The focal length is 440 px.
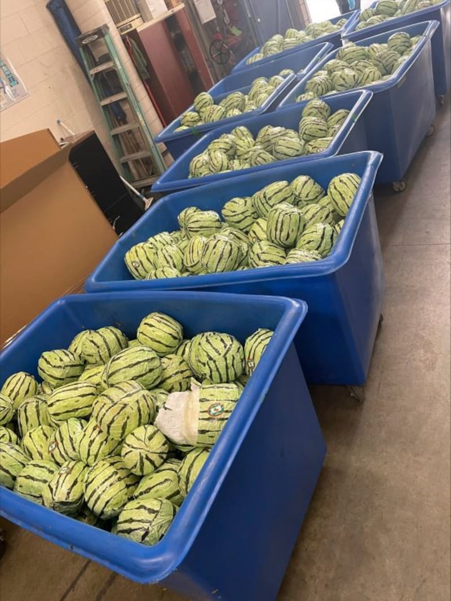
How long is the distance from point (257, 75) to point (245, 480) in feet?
11.9

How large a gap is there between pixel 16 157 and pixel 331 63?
91.6 inches

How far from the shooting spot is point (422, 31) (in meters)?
3.17

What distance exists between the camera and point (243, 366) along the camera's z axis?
1383mm

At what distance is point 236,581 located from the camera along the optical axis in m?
1.11

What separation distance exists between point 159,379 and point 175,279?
0.40 metres

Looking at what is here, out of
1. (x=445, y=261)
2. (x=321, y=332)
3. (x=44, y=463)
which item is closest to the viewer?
(x=44, y=463)

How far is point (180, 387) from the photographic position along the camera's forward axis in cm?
148

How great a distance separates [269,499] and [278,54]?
3.67 metres

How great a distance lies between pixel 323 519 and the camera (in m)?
1.55

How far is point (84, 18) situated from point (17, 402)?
15.2 feet

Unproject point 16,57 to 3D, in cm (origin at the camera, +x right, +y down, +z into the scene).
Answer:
(-201, -233, 423)

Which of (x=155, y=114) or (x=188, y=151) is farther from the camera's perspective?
(x=155, y=114)

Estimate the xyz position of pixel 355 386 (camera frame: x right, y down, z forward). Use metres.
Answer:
(0.53, 0.35, 1.79)

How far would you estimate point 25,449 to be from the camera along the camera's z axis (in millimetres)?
1409

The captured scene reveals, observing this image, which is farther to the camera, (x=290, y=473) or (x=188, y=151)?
(x=188, y=151)

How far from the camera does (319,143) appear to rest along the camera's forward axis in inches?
87.1

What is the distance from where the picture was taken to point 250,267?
5.88 ft

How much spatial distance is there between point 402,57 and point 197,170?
1623 mm

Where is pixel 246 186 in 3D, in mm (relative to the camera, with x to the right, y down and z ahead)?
(100, -553, 2127)

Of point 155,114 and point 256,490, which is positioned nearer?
point 256,490

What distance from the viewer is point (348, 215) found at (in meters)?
1.52

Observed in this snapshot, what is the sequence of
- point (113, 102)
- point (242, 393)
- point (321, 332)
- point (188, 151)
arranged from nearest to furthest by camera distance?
point (242, 393) < point (321, 332) < point (188, 151) < point (113, 102)
